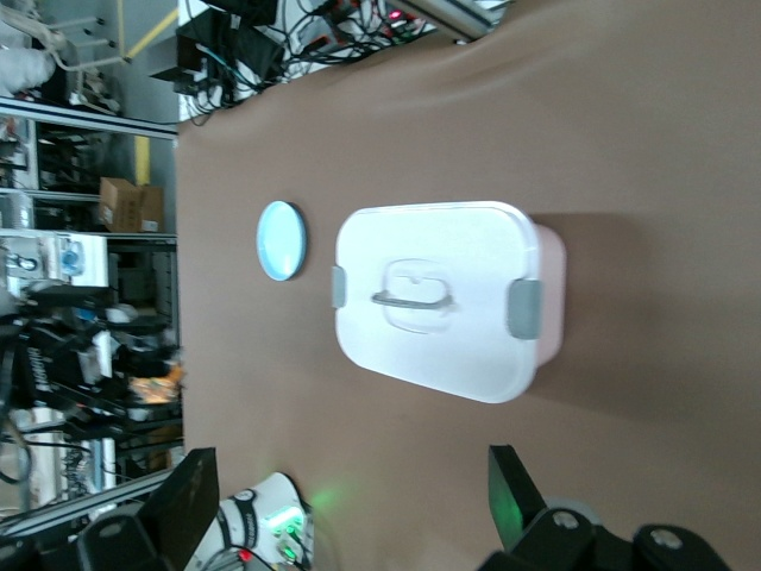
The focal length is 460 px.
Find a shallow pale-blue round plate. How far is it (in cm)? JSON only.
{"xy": [281, 232], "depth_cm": 108.4}
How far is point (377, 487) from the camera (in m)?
0.917
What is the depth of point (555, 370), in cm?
64.1
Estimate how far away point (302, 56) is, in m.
0.946
